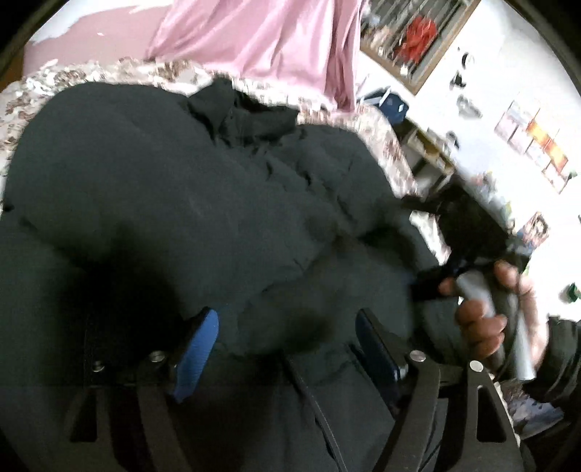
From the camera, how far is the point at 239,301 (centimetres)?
15.8
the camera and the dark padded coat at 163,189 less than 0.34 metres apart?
yep
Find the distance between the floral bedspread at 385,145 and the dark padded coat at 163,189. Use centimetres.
113.2
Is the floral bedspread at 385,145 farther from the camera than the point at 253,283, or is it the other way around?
floral bedspread at 385,145
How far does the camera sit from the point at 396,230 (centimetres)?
27.7
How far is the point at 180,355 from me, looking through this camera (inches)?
2.8
